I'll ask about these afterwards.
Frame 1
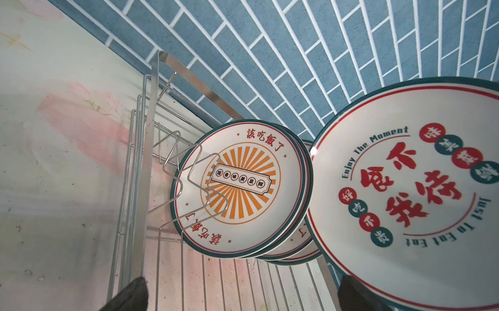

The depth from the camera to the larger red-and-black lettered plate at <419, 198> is 18.1 cm.
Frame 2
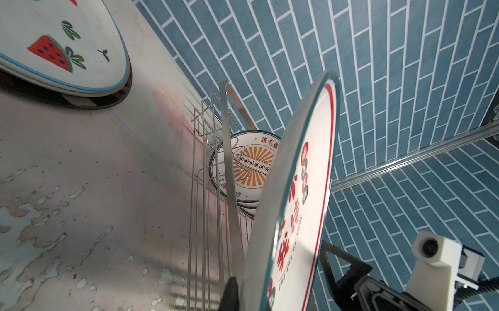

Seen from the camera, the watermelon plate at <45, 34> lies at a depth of 19.2 cm.
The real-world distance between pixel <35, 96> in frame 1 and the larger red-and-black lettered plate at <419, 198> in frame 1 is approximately 40.0 cm.
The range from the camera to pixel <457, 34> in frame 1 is 47.9 cm.
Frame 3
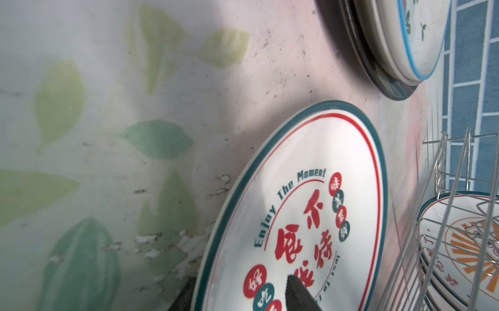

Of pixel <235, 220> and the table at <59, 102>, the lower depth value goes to the table at <59, 102>.
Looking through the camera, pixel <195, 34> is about 9.0 cm away.
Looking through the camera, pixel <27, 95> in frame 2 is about 15.8 cm away.
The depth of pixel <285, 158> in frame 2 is 7.8 cm.
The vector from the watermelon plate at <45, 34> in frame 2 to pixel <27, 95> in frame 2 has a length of 7.3 cm.
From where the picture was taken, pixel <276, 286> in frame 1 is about 37.0 cm away.
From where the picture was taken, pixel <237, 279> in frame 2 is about 7.9 cm away.
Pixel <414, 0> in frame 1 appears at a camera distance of 41.4 cm.
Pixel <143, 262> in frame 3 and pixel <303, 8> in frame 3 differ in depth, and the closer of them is pixel <143, 262> in frame 3.
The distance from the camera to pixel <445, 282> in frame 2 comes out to 18.2 cm.
